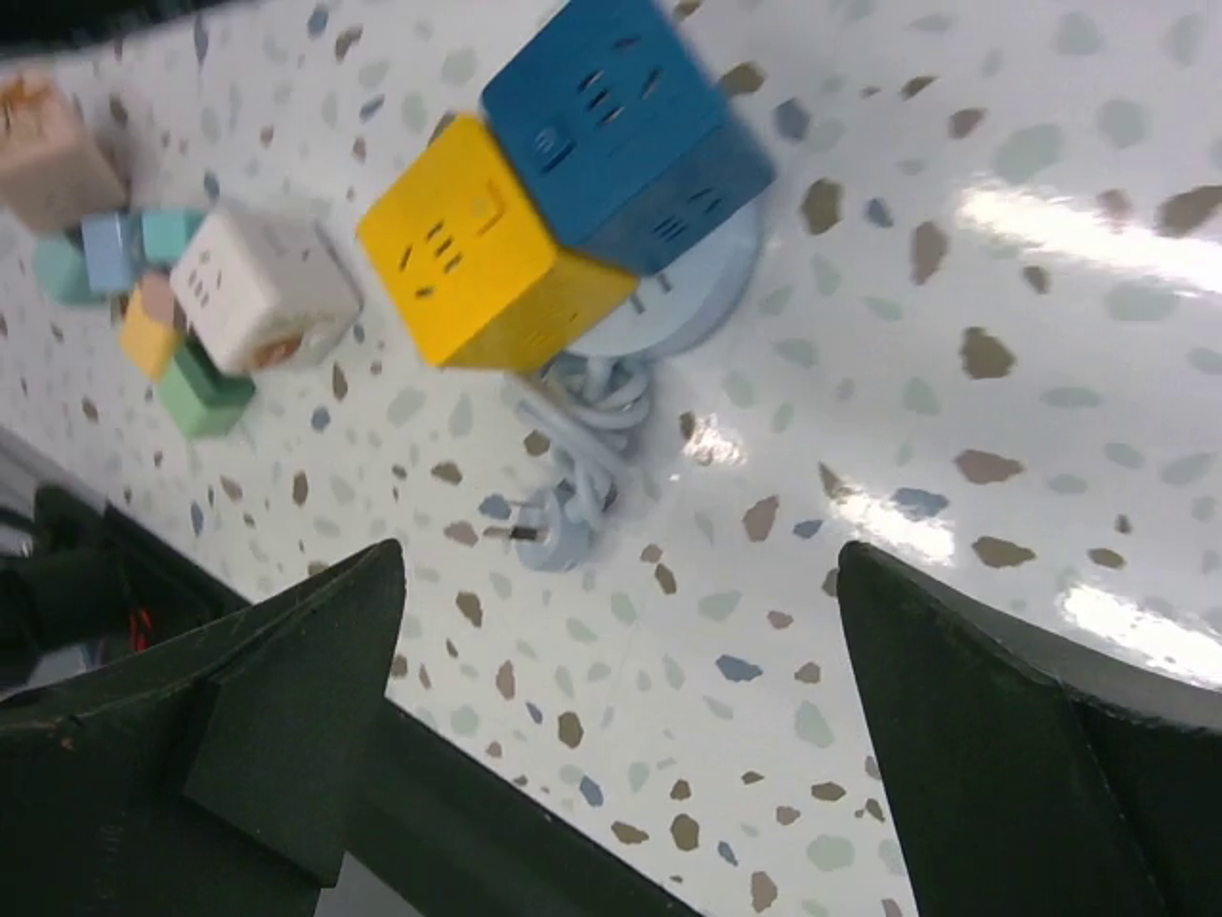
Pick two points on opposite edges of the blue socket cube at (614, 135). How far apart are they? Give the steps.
Actual size: about 5.7 cm
Endpoints: (534, 195), (703, 71)
Size in pixels = sqrt((703 - 534)^2 + (195 - 71)^2) = 210 px
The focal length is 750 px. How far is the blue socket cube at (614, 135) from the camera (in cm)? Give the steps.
Depth = focal length * actual size / size in pixels = 750 * 5.7 / 210 = 20.4 cm
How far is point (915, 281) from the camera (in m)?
0.260
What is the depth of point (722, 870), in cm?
33.7
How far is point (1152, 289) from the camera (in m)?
0.230
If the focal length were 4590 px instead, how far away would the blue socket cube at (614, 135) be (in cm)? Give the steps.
Depth = focal length * actual size / size in pixels = 4590 * 5.7 / 210 = 124.6 cm
